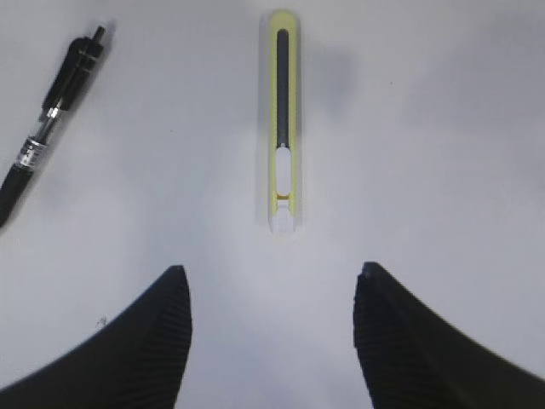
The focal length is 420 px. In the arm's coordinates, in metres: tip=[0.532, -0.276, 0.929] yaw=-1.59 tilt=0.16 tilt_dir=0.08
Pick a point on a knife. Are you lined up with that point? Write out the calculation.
Knife: at (280, 119)
Where the gripper would land: (268, 176)
Error right in the image ≈ 0.006 m
Error up in the image ≈ 0.032 m
Image right, in the arm's axes = (cos(yaw), sin(yaw)) = (cos(-1.59), sin(-1.59)) = (-0.019, -1.000)
Image up, in the arm's axes = (-sin(yaw), cos(yaw)) = (1.000, -0.019)
Move = error right * image right + error up * image up = 0.006 * (-0.019, -1.000) + 0.032 * (1.000, -0.019) = (0.032, -0.007) m
Target = tip + move = (0.532, -0.276) + (0.032, -0.007) = (0.564, -0.283) m
Distance to move = sqrt(0.032^2 + (-0.007)^2) = 0.033 m
Lined up (within 0.02 m)? 0.033 >= 0.02, so no
